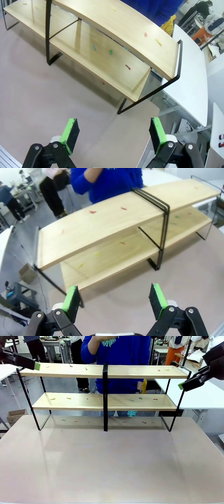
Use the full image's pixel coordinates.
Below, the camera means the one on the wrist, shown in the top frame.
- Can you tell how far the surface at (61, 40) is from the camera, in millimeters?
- about 430 mm
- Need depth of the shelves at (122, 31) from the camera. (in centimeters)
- about 29.0 cm
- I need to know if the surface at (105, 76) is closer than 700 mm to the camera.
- yes
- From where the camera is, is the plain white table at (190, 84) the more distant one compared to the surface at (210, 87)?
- no
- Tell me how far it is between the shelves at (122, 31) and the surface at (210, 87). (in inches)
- about 62.1 in
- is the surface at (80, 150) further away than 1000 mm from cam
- no
